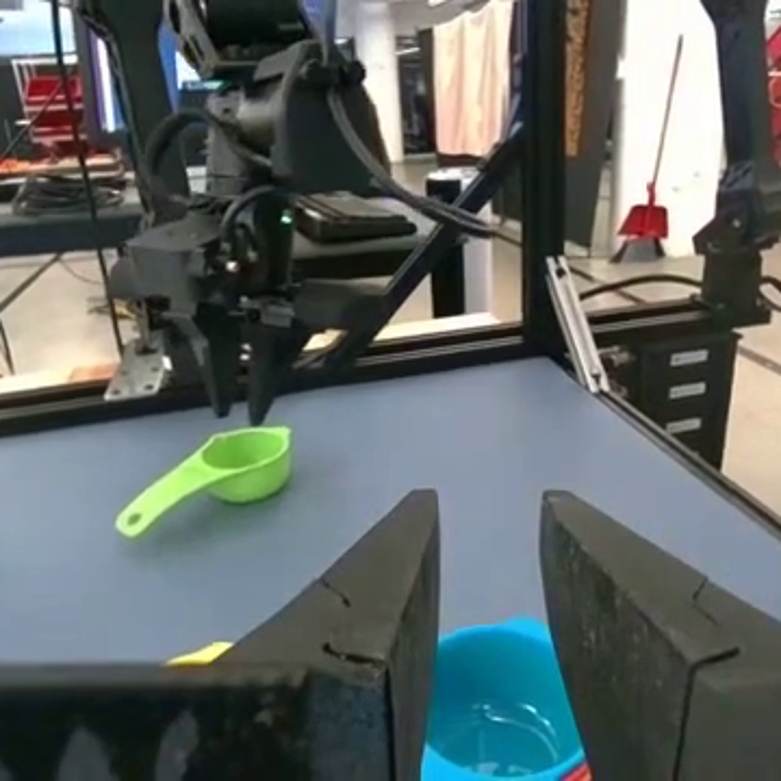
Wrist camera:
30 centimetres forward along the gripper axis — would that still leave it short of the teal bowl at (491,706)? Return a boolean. False
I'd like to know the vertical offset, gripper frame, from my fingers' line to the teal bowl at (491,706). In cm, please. 15.5 down
